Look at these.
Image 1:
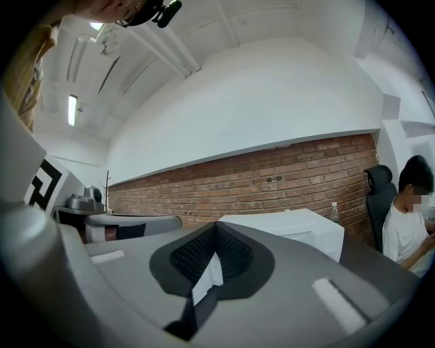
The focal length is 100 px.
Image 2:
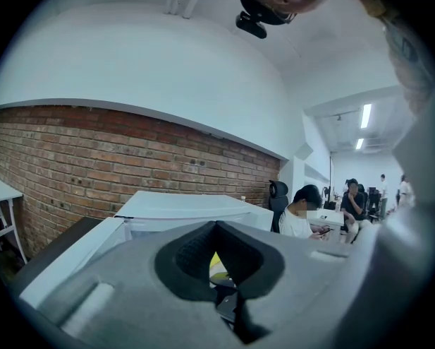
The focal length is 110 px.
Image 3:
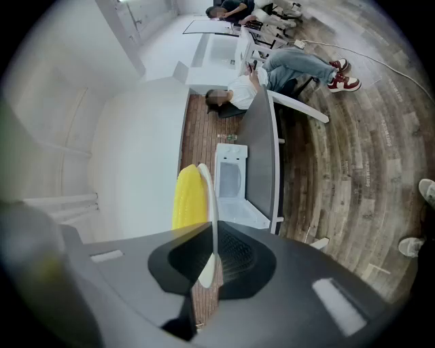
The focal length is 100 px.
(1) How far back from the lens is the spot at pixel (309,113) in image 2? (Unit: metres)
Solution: 1.11
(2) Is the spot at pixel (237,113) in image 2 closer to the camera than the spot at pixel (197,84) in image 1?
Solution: yes
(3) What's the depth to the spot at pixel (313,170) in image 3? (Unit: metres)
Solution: 0.85
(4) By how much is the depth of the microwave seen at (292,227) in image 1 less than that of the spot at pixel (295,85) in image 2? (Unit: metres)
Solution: 0.84
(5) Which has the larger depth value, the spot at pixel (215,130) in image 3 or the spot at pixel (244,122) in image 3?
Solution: spot at pixel (215,130) in image 3
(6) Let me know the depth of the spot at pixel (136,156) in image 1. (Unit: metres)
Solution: 1.34
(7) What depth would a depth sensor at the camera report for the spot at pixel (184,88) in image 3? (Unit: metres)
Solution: 1.15
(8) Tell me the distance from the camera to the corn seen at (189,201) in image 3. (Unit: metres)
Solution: 0.12
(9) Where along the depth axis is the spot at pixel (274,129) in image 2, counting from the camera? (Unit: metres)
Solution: 1.00
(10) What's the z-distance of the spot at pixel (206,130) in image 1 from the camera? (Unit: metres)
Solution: 0.83
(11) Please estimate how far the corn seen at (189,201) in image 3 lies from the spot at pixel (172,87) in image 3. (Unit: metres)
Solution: 1.70
